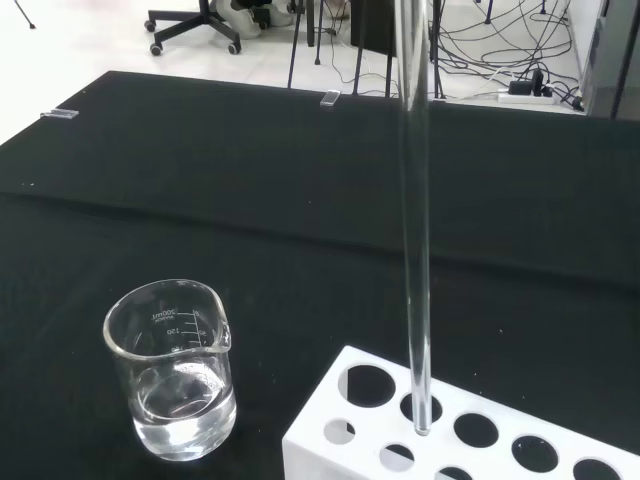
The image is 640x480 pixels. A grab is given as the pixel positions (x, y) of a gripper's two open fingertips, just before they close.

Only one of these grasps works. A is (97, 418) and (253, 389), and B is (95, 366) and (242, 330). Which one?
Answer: B

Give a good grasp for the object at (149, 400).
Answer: [[94, 371], [244, 331]]

